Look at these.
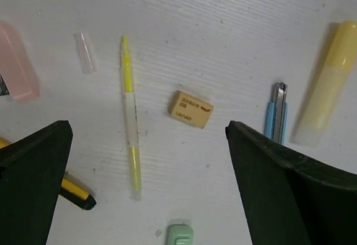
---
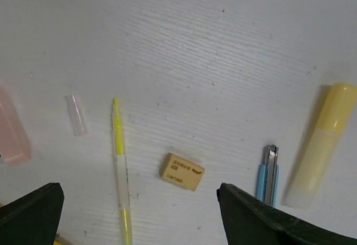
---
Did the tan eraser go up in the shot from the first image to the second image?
no
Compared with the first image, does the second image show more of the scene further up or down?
up
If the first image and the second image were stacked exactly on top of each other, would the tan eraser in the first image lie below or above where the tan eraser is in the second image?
above
